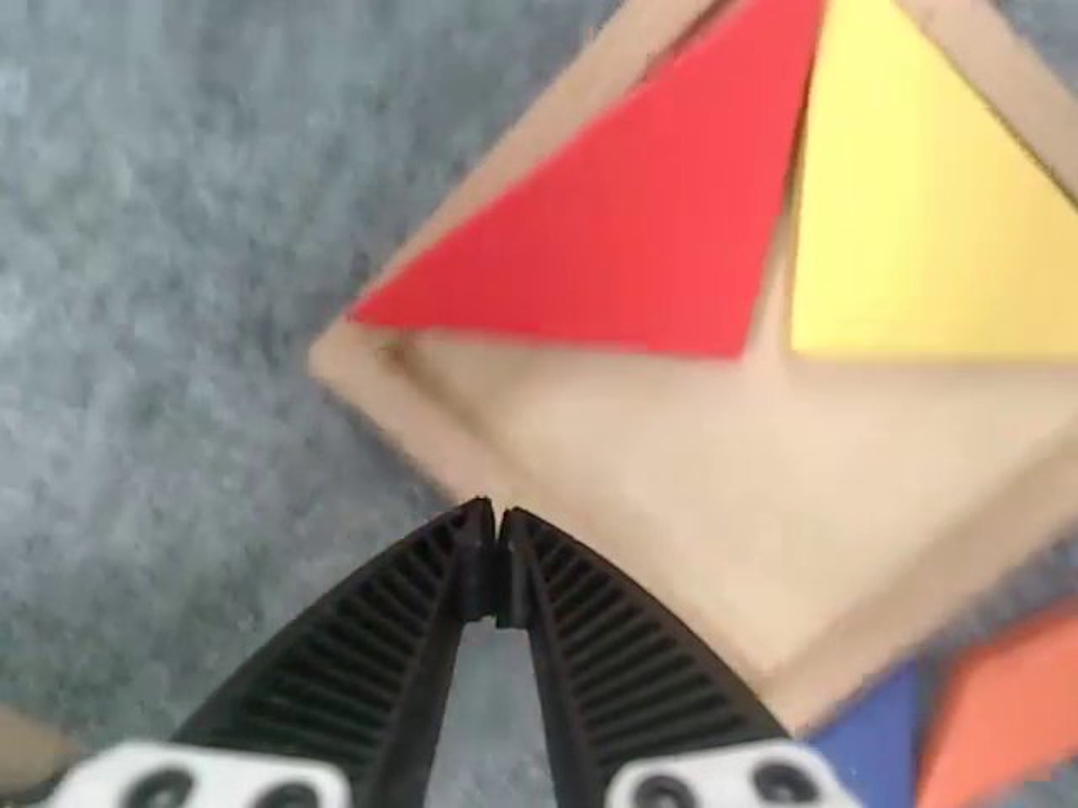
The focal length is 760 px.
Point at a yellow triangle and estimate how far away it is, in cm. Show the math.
Position in the image: (927, 221)
Edges: (933, 44), (933, 359)
Size in pixels = 359 − 44 = 315 px
Actual size ≈ 5.1 cm
Distance = focal length × actual size / size in pixels = 760 × 5.1 / 315 = 12.3 cm
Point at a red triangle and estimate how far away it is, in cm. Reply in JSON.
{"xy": [624, 236], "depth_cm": 12.9}
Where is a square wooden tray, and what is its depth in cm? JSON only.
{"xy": [573, 489], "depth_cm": 14.9}
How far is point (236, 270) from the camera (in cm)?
14.3
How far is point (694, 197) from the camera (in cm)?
12.7
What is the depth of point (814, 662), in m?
0.151
